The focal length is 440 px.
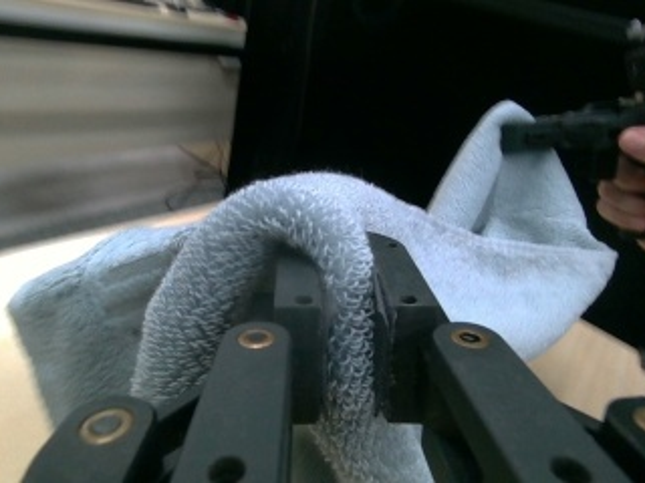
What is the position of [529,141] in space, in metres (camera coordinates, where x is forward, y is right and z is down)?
(0.340, 0.156, -0.076)

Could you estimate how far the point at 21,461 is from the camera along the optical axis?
252 mm

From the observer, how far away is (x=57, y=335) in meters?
0.13

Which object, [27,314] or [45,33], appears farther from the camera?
[45,33]

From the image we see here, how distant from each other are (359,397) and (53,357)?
0.10 m

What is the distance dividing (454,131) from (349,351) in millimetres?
1104

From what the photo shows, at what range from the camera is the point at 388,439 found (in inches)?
3.43

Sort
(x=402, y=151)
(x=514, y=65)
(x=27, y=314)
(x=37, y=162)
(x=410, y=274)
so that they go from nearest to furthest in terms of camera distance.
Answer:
1. (x=410, y=274)
2. (x=27, y=314)
3. (x=514, y=65)
4. (x=402, y=151)
5. (x=37, y=162)

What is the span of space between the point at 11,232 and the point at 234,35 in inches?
39.45

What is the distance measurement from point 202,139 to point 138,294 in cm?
192.2

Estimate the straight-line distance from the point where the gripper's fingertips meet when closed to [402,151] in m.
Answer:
1.13

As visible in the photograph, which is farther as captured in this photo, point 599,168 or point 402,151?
point 402,151

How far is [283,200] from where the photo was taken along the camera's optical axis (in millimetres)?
92

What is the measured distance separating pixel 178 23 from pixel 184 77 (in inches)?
26.63

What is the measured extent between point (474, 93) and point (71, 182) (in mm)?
1606

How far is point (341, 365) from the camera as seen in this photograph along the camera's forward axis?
84 mm

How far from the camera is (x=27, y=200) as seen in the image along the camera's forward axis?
1.59 m

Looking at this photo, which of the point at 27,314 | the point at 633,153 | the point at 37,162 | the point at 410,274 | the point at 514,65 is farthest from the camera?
the point at 37,162

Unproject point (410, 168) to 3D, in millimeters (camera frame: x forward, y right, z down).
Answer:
(1189, 232, -197)

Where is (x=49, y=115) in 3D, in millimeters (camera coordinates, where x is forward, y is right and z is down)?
(1341, -874, -403)

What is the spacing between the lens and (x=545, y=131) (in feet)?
1.11

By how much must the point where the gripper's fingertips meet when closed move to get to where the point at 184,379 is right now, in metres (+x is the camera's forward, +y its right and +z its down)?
(-0.017, -0.034, 0.024)

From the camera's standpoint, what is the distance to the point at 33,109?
129.2 cm

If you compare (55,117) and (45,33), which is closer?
(45,33)

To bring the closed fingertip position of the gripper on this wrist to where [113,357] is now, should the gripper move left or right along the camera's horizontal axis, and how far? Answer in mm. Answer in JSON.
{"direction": "left", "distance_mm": 70}

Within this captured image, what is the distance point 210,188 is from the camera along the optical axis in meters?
2.14

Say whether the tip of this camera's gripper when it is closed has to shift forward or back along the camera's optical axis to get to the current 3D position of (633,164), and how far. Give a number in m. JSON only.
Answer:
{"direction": "forward", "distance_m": 0.221}
